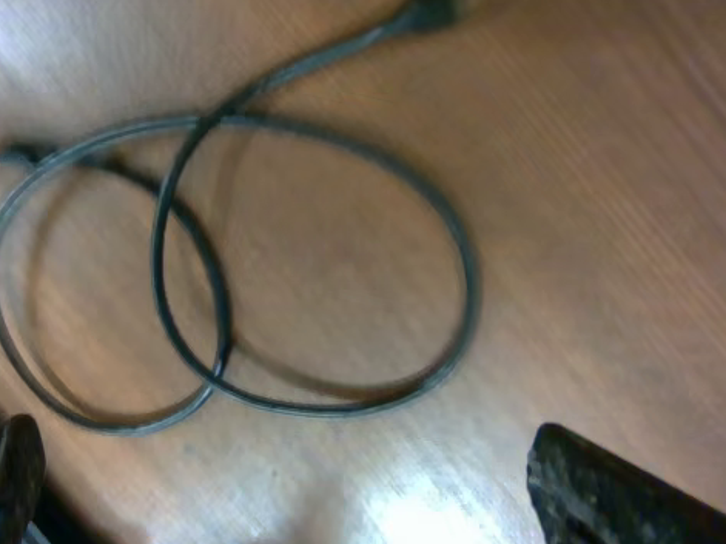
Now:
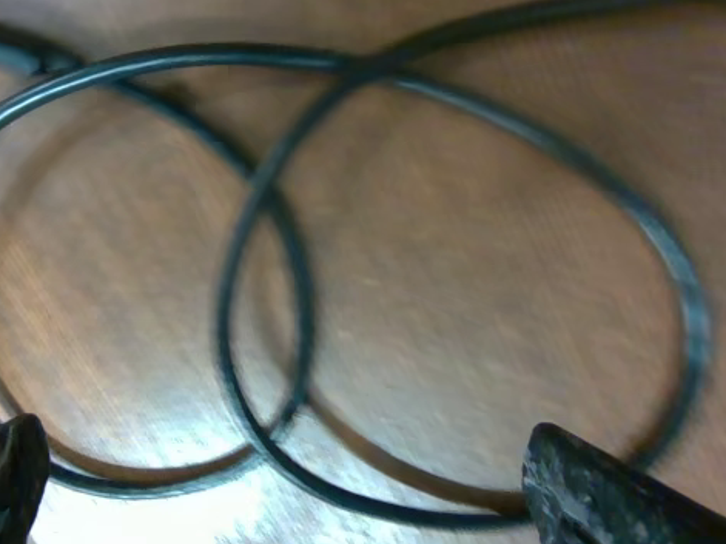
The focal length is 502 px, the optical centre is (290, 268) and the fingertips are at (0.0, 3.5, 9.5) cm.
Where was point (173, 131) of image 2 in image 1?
[117, 182]
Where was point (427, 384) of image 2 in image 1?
[310, 318]
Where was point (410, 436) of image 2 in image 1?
[307, 358]
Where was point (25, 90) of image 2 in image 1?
[27, 176]
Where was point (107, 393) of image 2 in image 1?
[112, 363]
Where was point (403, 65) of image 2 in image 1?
[235, 109]
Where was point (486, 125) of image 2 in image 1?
[299, 141]
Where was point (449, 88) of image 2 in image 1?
[270, 120]
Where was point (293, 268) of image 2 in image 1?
[203, 253]
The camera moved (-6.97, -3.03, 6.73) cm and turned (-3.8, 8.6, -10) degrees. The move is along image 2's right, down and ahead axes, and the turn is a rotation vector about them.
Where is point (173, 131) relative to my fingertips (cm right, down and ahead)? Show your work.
Match in image 1: (117, 182)
Lens distortion: small
With the camera's turn undone = (117, 182) rotated by (3.8, -8.6, 10) degrees = (47, 102)
Parallax in x = 47 - 173 = -126 px
Pixels from centre = 47 - 290 = -243 px
Depth = (focal length * move right - pixels from centre * move ahead) / parallax = (502 * (-6.97) - (-243) * 6.73) / (-126) = (-3498.94 - (-1635.39)) / (-126) = -1863.55 / (-126) = 14.8 cm
Right of the camera = (x - centre x) * depth / focal length = (173 - 290) * 14.8 / 502 = -3.4 cm
Down from the camera = (y - centre y) * depth / focal length = (131 - 268) * 14.8 / 502 = -4.0 cm
From the fingertips = (right, down, depth) - fingertips = (-3.4, -4.0, 14.8) - (0.0, 3.5, 9.5) = (-3.4, -7.5, 5.3) cm
Is that point where the fingertips would close? no
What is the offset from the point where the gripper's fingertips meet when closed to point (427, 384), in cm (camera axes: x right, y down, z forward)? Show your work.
Match in image 1: (310, 318)
Lens distortion: small
With the camera's turn undone = (310, 318) rotated by (3.8, -8.6, 10) degrees = (229, 281)
Parallax in x = 229 - 427 = -198 px
Pixels from centre = 229 - 290 = -61 px
Depth = (focal length * move right - pixels from centre * move ahead) / parallax = (502 * (-6.97) - (-61) * 6.73) / (-198) = (-3498.94 - (-410.53)) / (-198) = -3088.41 / (-198) = 15.6 cm
Right of the camera = (x - centre x) * depth / focal length = (427 - 290) * 15.6 / 502 = 4.3 cm
Down from the camera = (y - centre y) * depth / focal length = (384 - 268) * 15.6 / 502 = 3.6 cm
From the fingertips = (right, down, depth) - fingertips = (4.3, 3.6, 15.6) - (0.0, 3.5, 9.5) = (4.3, 0.1, 6.1) cm
Is that point where the fingertips would close? no
